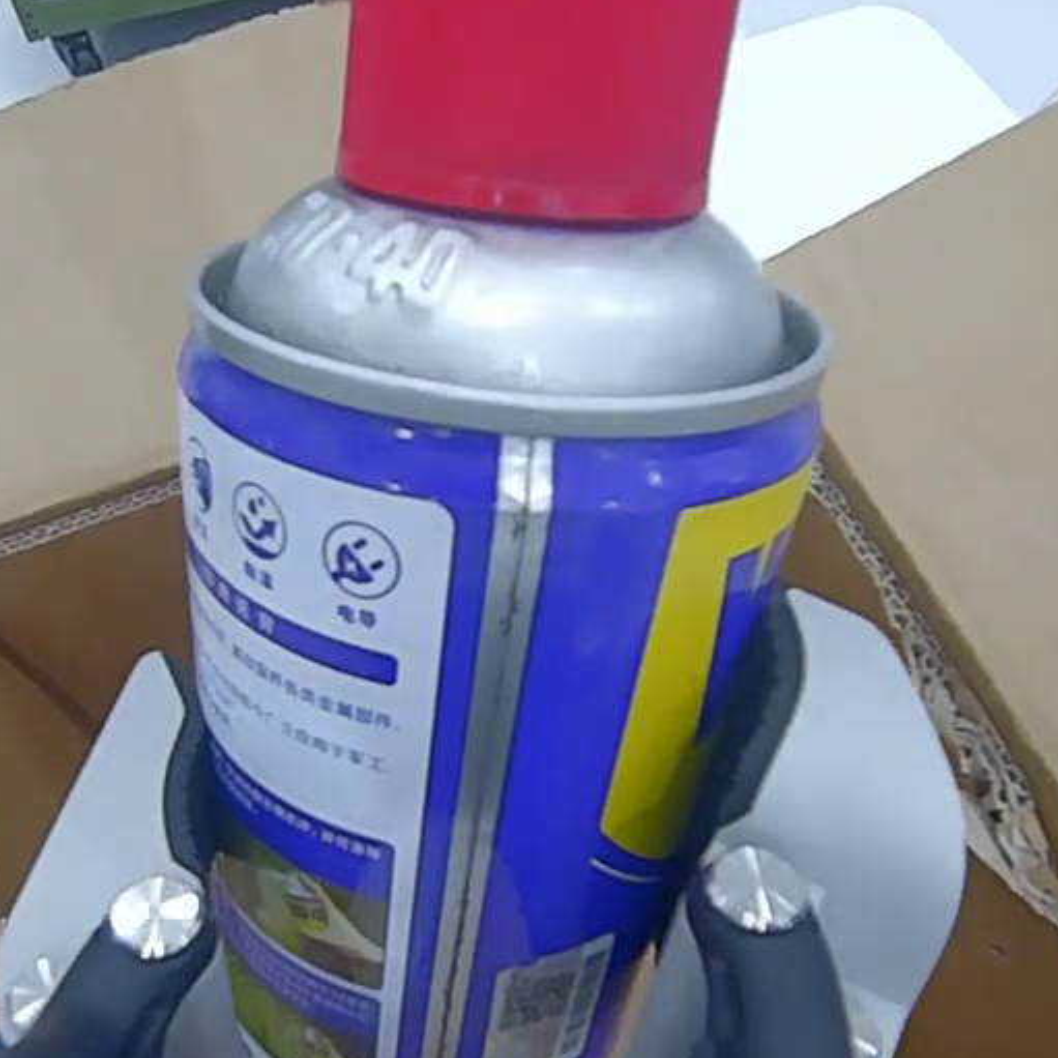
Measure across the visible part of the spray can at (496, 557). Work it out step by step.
Physical span ~ 5.7 cm
Opposite edges: (185, 533), (779, 579)
Span in pixels = sqrt((779 - 185)**2 + (579 - 533)**2) = 596 px
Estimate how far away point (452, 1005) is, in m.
0.11
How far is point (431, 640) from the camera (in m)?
0.09
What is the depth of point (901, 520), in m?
0.22
